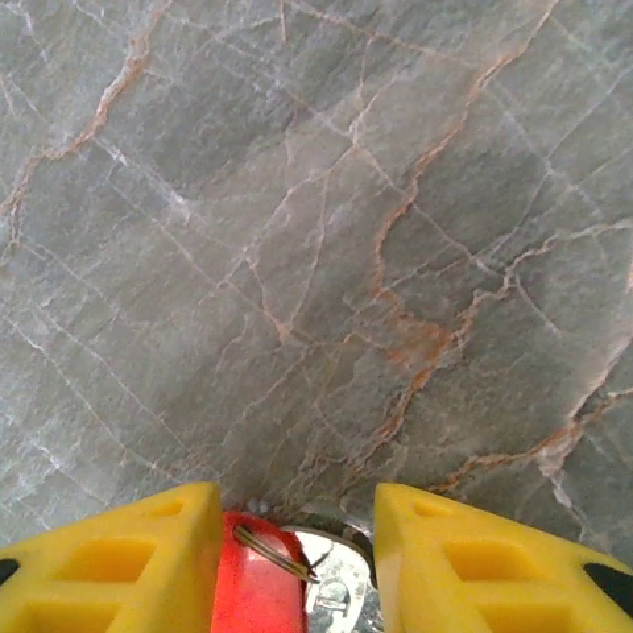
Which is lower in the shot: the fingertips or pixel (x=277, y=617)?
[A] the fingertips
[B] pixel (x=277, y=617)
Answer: B
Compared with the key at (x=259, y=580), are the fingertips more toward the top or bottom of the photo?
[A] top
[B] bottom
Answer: A
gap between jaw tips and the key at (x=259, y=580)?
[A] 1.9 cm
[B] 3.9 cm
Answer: A
